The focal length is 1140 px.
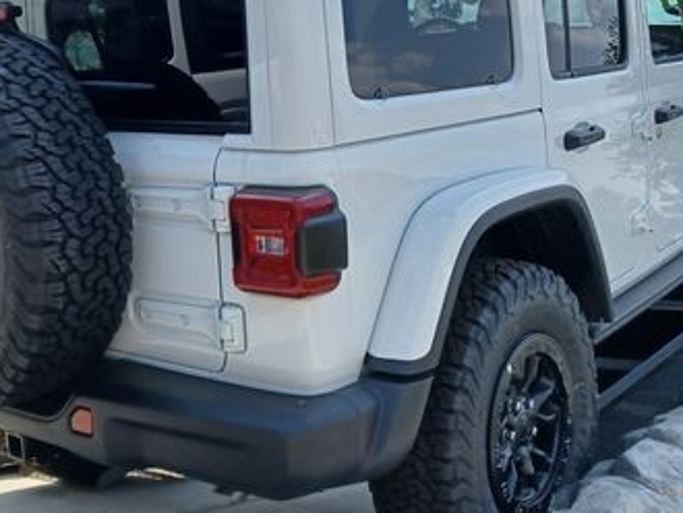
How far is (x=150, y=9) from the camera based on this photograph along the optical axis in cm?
325

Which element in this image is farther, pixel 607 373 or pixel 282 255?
pixel 607 373

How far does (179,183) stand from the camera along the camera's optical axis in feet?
9.98

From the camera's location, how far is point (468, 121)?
346 centimetres

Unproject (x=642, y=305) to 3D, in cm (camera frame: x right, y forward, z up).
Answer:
(119, 452, -19)

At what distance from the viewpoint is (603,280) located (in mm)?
4001

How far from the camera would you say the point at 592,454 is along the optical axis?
404cm

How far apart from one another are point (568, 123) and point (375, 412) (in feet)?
4.74

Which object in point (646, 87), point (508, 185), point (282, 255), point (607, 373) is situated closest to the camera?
point (282, 255)

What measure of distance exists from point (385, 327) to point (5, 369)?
1002 mm

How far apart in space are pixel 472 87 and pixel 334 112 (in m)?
0.72

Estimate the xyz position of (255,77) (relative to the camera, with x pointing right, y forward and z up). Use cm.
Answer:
(-22, 291, 46)

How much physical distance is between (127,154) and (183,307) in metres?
0.45

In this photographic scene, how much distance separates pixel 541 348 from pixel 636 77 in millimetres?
1380

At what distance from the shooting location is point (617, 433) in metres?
4.71

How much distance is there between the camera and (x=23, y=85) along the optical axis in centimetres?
293

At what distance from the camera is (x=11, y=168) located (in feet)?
9.23

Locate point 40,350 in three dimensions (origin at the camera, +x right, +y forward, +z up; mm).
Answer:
(-766, 2909, -239)

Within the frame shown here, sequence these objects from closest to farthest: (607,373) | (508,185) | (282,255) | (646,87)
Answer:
(282,255), (508,185), (646,87), (607,373)

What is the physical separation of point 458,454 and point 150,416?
0.90 metres

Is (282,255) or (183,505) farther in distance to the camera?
(183,505)

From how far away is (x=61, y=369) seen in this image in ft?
9.86
